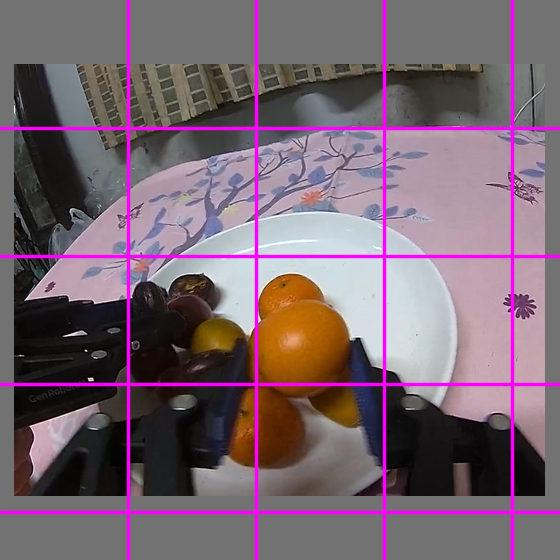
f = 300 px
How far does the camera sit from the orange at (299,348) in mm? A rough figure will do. The camera is 102 millimeters from the orange at (299,348).
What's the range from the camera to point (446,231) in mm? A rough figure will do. The camera is 247 millimeters from point (446,231).
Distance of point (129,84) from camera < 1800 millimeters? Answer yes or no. Yes
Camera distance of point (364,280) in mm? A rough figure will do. Looks like 225 millimeters.
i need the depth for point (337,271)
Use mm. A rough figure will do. Around 242 millimeters.
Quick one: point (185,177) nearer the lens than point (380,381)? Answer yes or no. No
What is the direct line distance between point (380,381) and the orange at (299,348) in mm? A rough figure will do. Looks like 30 millimeters.
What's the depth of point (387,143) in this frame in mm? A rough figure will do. About 419 millimeters.
